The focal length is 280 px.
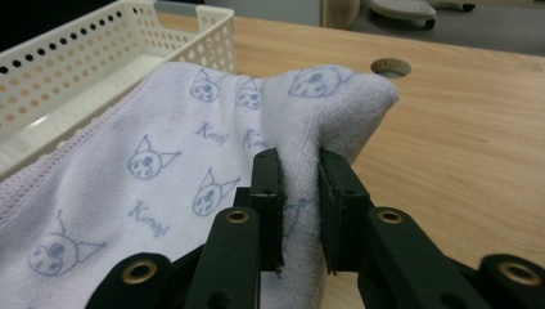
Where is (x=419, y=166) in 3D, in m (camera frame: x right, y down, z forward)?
(0.131, 0.011, 0.247)

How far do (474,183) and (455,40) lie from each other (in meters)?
1.60

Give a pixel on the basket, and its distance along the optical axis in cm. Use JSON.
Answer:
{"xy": [77, 71], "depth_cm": 38.0}

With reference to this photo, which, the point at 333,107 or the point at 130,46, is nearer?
the point at 333,107

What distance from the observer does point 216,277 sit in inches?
1.97

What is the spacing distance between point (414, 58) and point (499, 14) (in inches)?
70.90

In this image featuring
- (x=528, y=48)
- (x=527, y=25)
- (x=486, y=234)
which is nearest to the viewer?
(x=486, y=234)

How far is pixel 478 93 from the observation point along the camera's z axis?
30.6 centimetres

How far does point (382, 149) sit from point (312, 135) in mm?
197

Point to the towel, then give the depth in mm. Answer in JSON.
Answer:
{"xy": [160, 168], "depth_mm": 155}

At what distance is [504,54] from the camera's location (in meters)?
0.35

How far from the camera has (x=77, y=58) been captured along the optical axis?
375 mm

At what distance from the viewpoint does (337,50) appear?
0.40 m

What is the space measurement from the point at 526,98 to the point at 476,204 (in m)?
0.17

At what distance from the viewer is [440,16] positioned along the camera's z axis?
5.480ft

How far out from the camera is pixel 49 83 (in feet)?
1.17

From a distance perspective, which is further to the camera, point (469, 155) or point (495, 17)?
point (495, 17)

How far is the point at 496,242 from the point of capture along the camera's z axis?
0.20 meters

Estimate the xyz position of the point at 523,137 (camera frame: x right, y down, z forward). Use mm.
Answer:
(233, -16, 257)

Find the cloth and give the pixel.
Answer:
(302, 168)
